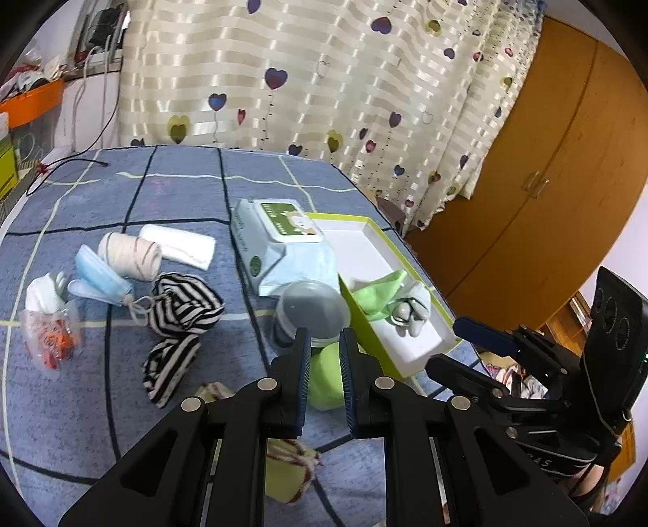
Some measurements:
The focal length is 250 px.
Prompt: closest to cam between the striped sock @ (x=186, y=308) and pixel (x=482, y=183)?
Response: the striped sock @ (x=186, y=308)

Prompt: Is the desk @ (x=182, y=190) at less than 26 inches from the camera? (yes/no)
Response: yes

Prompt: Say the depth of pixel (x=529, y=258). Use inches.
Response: 29.1 inches

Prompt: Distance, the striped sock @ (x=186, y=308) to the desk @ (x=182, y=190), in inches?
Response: 10.6 inches

